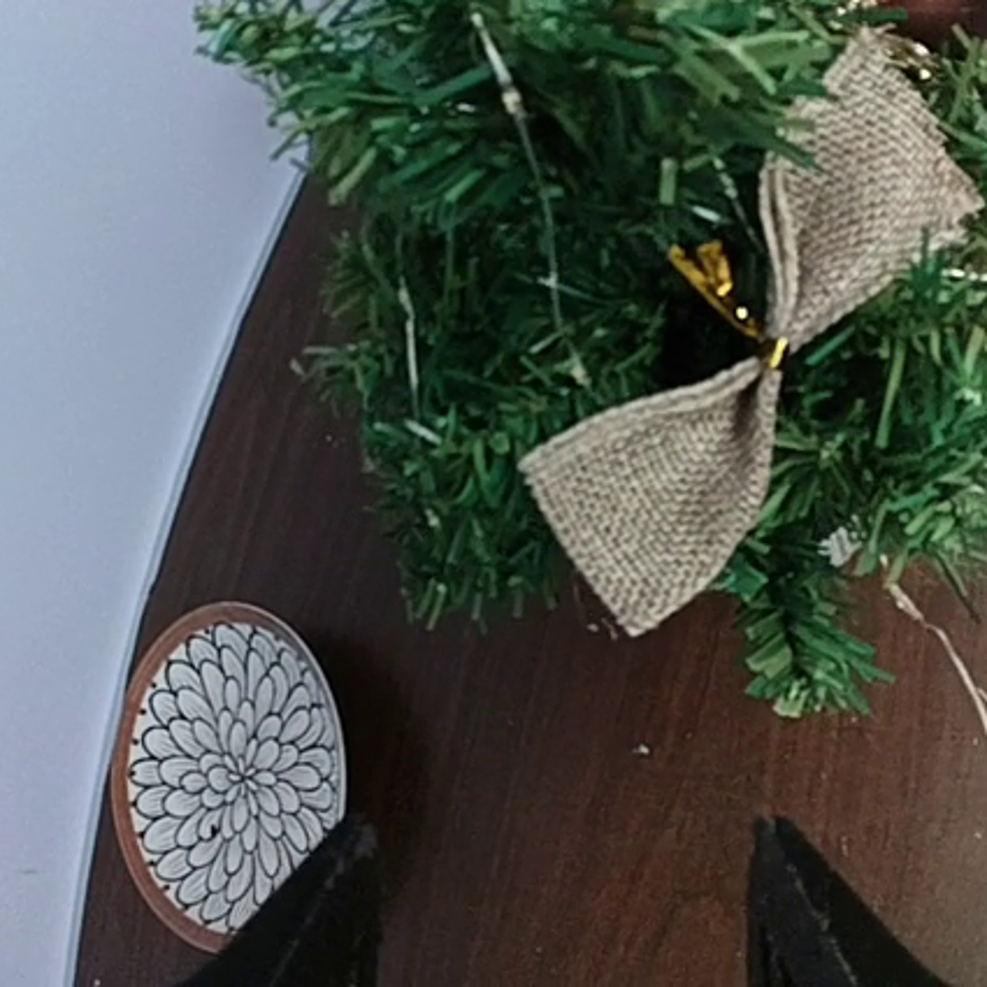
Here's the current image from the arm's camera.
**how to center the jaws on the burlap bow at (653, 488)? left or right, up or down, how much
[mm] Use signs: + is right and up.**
(16, 21)

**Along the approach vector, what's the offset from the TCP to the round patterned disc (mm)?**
241

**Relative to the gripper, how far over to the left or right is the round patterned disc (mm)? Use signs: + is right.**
-203

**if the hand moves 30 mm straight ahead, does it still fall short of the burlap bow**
yep

